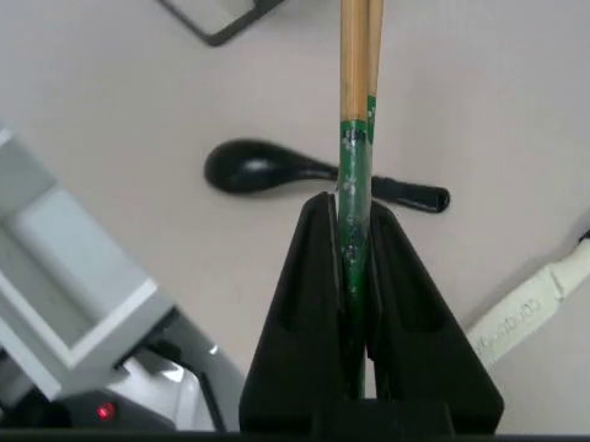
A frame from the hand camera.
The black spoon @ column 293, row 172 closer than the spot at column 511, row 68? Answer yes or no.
Yes.
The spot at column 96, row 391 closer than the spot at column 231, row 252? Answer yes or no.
No.
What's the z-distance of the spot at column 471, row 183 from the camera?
12.6 inches.
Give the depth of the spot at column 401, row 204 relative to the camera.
11.9 inches.
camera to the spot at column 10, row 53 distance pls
12.3 inches.
